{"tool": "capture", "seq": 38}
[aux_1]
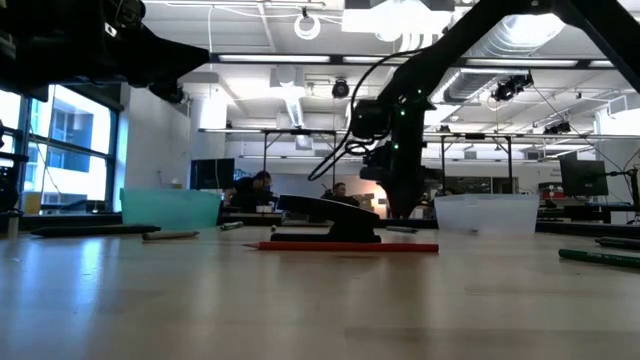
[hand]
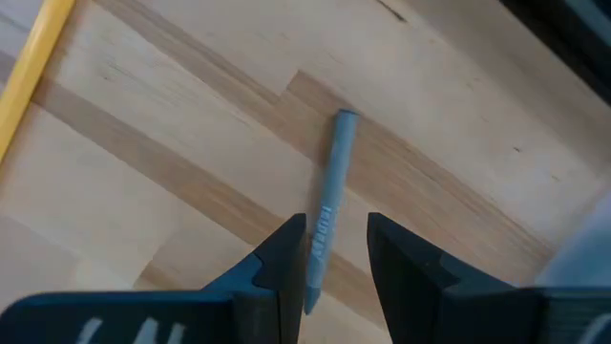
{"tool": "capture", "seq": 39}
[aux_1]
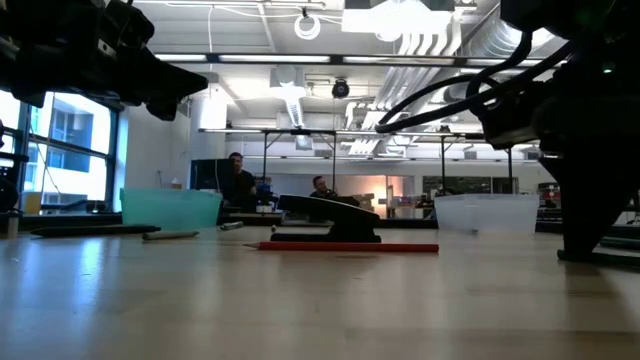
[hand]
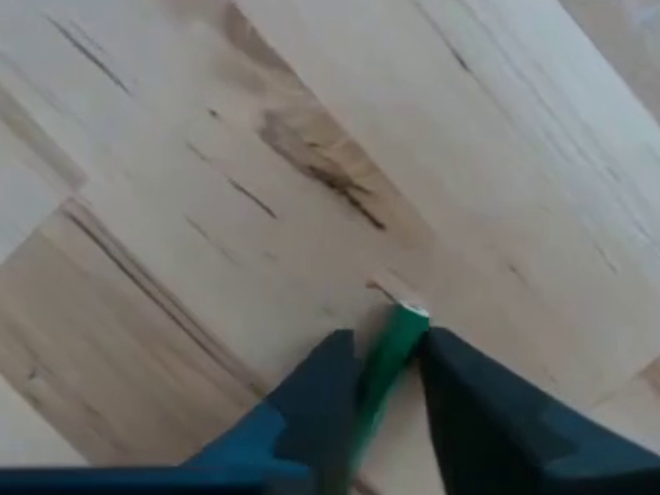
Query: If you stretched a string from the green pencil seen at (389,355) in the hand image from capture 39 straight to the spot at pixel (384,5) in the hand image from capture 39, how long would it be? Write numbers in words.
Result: six centimetres
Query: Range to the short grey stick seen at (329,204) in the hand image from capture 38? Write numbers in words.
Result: thirteen centimetres
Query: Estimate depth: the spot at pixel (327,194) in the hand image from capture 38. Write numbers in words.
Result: thirteen centimetres
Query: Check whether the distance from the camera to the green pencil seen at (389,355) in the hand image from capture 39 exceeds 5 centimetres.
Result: yes
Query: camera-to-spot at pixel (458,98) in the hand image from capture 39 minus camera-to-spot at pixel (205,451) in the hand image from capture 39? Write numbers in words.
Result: three centimetres
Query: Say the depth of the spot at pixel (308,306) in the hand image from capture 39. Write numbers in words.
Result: ten centimetres
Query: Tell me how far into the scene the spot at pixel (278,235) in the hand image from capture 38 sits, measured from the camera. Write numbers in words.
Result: eight centimetres
